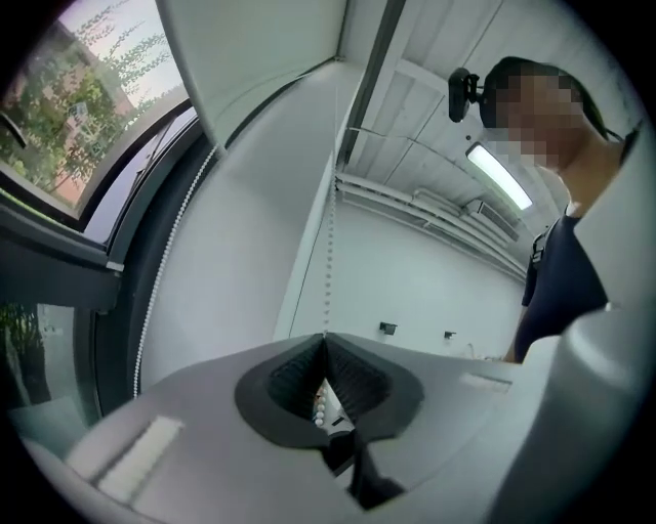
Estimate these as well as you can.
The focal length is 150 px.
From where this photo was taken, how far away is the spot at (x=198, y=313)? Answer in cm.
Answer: ~18.8 cm
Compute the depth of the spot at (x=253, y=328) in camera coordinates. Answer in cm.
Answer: ~19.4 cm
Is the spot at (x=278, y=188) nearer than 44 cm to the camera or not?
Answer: yes
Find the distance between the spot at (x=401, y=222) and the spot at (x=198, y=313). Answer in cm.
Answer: ~246.9 cm
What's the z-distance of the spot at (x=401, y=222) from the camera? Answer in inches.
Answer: ~84.7 in
